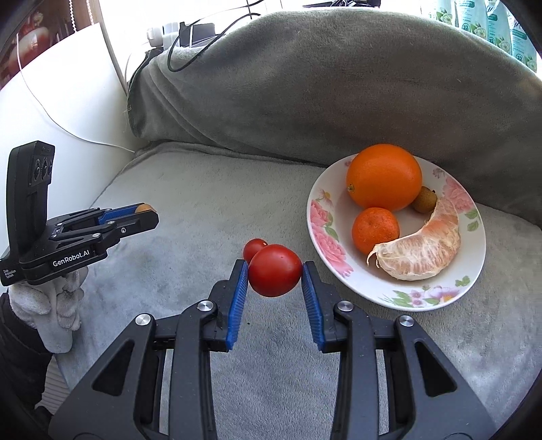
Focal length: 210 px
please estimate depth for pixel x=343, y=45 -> 0.131 m
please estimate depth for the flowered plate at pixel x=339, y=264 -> 0.141 m
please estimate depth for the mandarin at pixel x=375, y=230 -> 0.145 m
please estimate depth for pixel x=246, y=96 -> 0.213 m
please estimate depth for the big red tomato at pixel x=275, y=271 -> 0.112 m
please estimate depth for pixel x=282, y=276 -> 0.111 m
